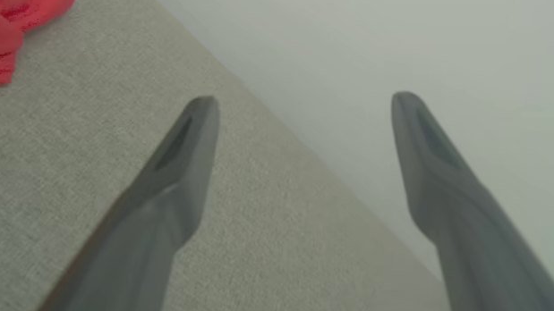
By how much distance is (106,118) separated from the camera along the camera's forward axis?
0.980 feet

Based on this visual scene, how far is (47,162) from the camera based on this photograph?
0.831 feet

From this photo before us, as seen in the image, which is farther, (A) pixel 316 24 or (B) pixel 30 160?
(A) pixel 316 24

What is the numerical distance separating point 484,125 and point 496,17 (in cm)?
17.4

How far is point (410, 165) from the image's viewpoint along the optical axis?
0.09 m

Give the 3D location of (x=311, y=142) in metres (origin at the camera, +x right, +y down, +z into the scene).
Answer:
(0.056, -0.021, 0.713)

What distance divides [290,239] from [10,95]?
0.23m

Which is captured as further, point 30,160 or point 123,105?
point 123,105

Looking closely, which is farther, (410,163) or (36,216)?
(36,216)

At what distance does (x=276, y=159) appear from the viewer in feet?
1.42

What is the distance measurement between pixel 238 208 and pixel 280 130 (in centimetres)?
15.5

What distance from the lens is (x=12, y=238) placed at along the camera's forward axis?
223 millimetres

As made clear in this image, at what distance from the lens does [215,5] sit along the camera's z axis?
615 millimetres

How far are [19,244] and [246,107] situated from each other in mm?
259

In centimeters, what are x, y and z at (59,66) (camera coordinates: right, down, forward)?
(-14.1, -5.8, 29.2)

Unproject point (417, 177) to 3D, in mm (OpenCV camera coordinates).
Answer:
(27, 4, 84)

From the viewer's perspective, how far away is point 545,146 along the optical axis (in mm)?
656

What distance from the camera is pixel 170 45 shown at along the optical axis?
16.39 inches

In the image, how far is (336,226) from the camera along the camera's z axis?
452 millimetres

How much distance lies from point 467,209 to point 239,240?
0.878 ft

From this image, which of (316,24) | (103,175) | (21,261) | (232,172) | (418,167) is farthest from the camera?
(316,24)

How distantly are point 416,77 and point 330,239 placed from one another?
319 mm

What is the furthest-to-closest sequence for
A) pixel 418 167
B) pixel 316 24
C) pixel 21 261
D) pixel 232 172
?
pixel 316 24 > pixel 232 172 > pixel 21 261 > pixel 418 167
